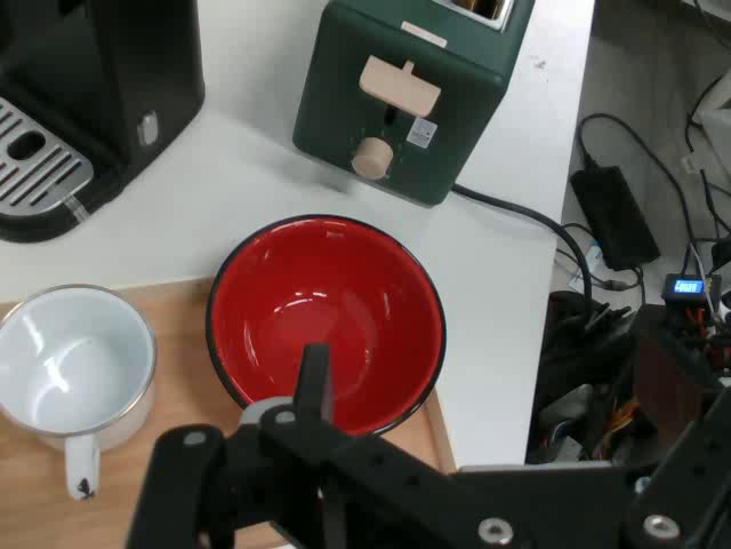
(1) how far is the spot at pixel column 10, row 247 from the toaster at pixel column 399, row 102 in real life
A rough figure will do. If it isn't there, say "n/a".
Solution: 29 cm
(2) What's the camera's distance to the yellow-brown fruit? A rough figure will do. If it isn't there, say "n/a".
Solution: n/a
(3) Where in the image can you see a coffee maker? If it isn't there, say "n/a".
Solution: column 102, row 93
